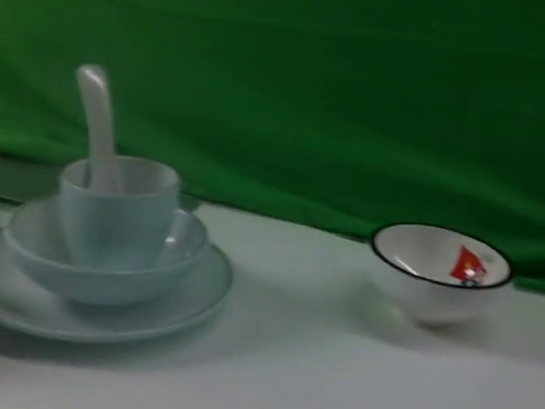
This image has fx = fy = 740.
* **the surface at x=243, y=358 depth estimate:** 0.473 m
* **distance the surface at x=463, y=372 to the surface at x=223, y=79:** 0.336 m
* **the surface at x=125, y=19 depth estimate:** 0.680 m
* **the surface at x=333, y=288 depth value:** 0.579 m
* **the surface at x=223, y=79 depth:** 0.670 m
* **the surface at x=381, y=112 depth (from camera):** 0.634 m
